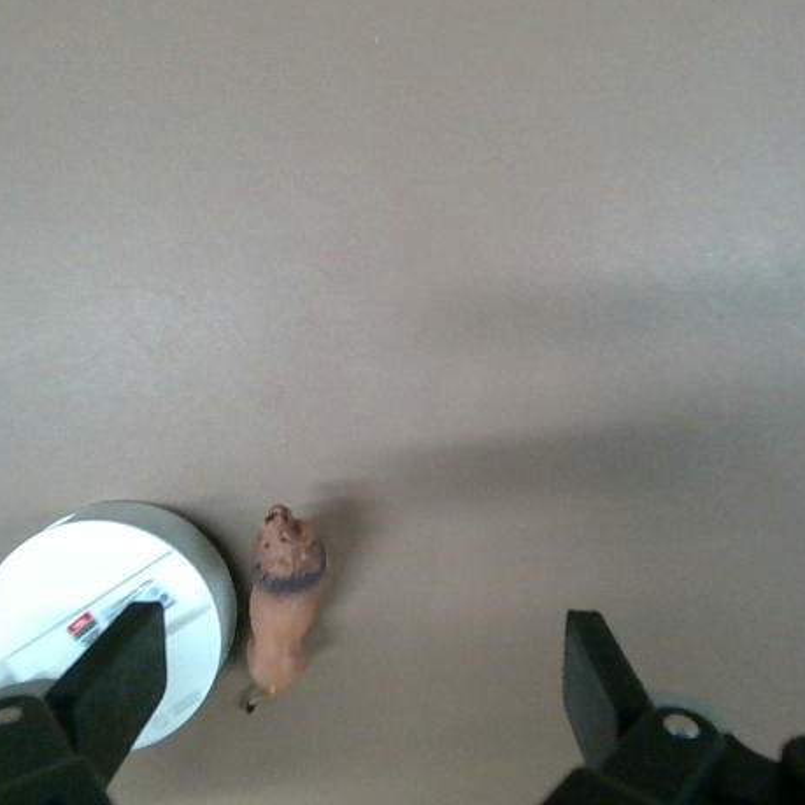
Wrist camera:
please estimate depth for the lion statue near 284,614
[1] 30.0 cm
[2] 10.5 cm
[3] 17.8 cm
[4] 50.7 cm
[1]
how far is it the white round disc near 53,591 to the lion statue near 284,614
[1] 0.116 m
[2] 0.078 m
[1]
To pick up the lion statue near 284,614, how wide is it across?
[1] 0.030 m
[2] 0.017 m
[1]
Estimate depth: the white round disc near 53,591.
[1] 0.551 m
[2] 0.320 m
[2]
